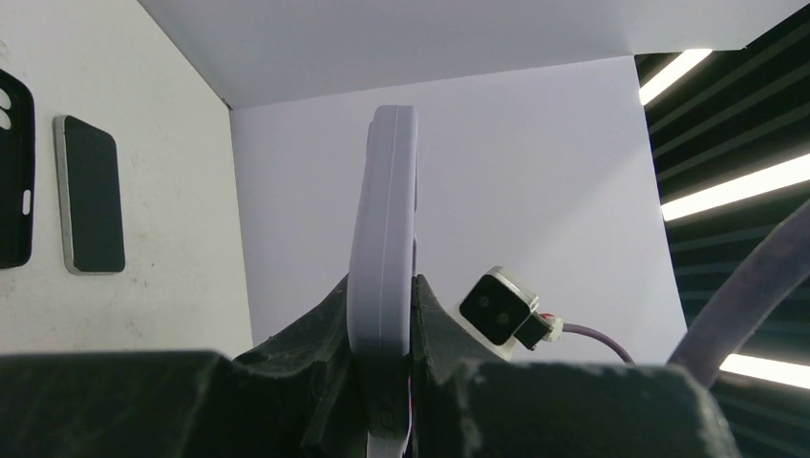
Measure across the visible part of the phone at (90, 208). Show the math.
Actual size ≈ 14.8 cm
Opposite edges: (83, 122), (96, 273)
Apparent size = √((96 − 83)² + (273 − 122)²) = 152 px
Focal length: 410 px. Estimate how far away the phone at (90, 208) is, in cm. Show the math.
Distance = focal length × actual size ÷ apparent size = 410 × 14.8 ÷ 152 = 39.9 cm
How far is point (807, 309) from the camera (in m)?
2.081
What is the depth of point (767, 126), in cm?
188.1
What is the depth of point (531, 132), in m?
0.934
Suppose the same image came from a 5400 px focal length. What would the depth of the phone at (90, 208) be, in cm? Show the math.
Distance = focal length × actual size ÷ apparent size = 5400 × 14.8 ÷ 152 = 525.8 cm
